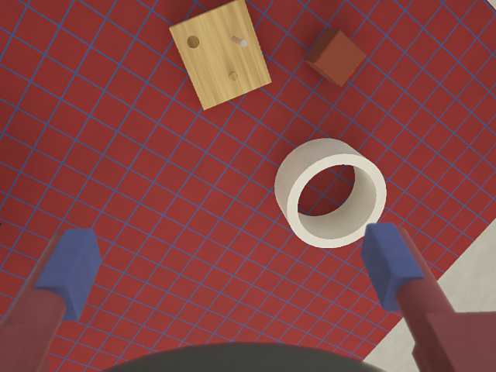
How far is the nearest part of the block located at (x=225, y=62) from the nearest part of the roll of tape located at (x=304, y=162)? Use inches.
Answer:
2.9
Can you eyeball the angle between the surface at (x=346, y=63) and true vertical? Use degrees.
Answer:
90
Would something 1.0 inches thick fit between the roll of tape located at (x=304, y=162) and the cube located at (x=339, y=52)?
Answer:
Yep
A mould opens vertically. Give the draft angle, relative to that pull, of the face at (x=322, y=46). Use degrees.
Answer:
1
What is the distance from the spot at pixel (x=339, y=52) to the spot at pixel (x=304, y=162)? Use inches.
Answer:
3.8
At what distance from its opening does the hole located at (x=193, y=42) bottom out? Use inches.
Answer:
0.2
